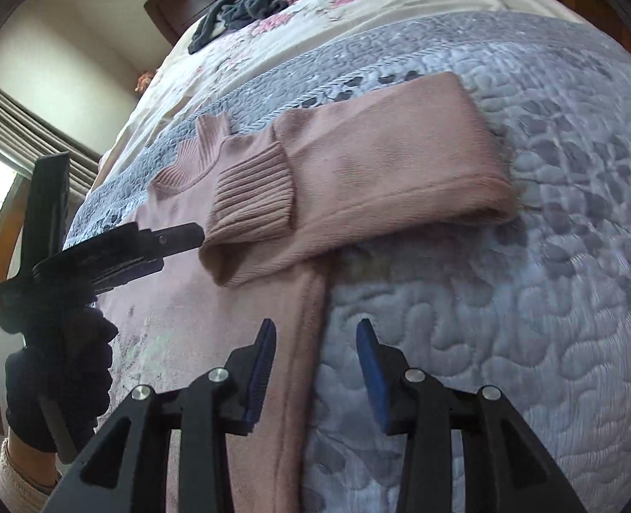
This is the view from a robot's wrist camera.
distance from camera to the spot at pixel 294,173?
21.5 cm
Between the spot at pixel 388,56 and the spot at pixel 294,173, what's the distance?
20.7 cm
What's the 3D distance the spot at pixel 386,410 to the spot at pixel 462,403?
2.7 cm
I'd like the distance from the camera to the spot at pixel 236,270.
20.8 cm
